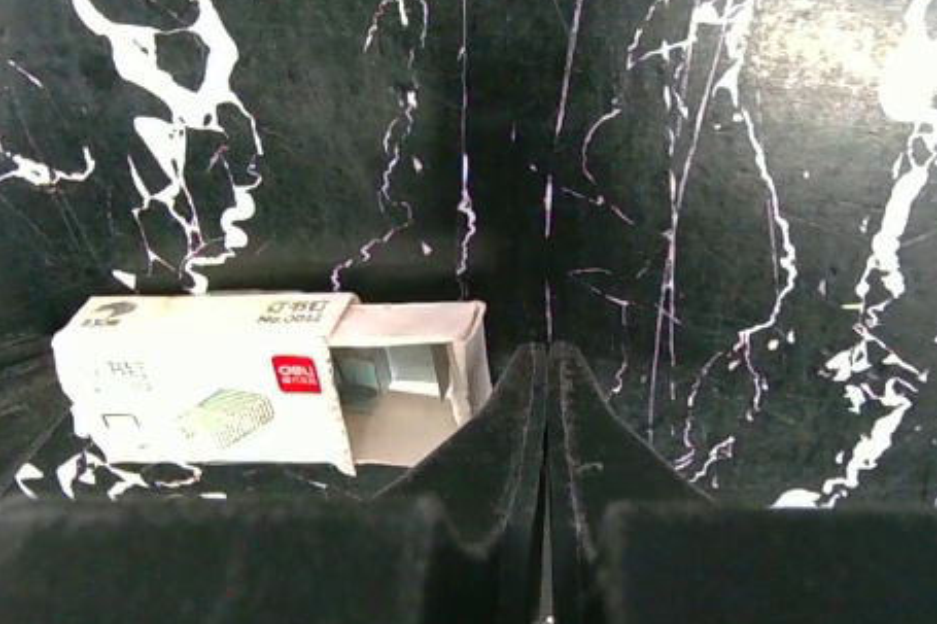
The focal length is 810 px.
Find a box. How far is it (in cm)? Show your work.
Location: (338, 379)
Edges: (271, 293), (271, 462)
Apparent size = 462 − 293 = 169 px
True size ≈ 3.3 cm
Distance = focal length × true size / apparent size = 810 × 3.3 / 169 = 15.8 cm
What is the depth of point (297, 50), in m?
0.13
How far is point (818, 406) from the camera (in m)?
0.17
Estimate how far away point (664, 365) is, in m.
0.16
